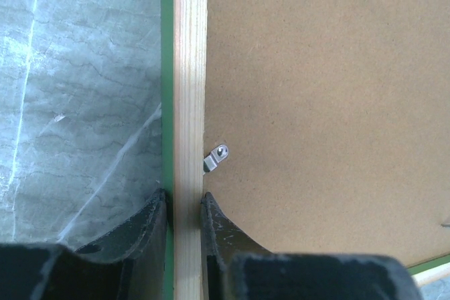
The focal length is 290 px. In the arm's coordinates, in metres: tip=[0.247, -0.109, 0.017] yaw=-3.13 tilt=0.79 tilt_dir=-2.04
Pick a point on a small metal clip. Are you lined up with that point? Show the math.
Small metal clip: pixel (217, 155)
Going straight down, the gripper lands at: (186, 196)
Gap right in the picture ≈ 0.016 m
Gap up in the picture ≈ 0.021 m
Picture right, in the arm's axes = (cos(yaw), sin(yaw)) = (cos(-3.13), sin(-3.13)) = (-1.000, -0.012)
Picture up, in the arm's axes = (-sin(yaw), cos(yaw)) = (0.012, -1.000)
Move = gap right * picture right + gap up * picture up = 0.016 * (-1.000, -0.012) + 0.021 * (0.012, -1.000) = (-0.016, -0.021) m
Goal = tip + move = (0.247, -0.109) + (-0.016, -0.021) = (0.231, -0.130) m
Distance to move = sqrt((-0.016)^2 + (-0.021)^2) = 0.026 m
Lined up (within 0.02 m)? 0.026 >= 0.02, so no
